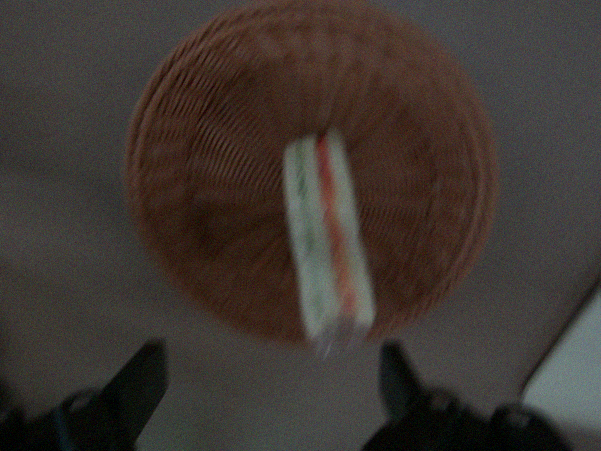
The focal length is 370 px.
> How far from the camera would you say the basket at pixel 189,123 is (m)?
About 0.303 m
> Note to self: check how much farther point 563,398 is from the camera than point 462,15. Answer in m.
About 0.161 m
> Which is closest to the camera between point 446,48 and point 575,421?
Point 446,48
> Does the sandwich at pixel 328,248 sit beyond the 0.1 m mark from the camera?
Yes
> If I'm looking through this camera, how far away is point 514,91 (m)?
About 0.289 m
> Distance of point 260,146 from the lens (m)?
About 0.309 m
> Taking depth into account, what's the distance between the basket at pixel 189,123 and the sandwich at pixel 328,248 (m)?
About 0.158 m
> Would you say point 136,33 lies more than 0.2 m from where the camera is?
Yes
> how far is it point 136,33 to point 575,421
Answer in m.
About 0.625 m
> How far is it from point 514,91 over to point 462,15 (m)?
About 0.073 m
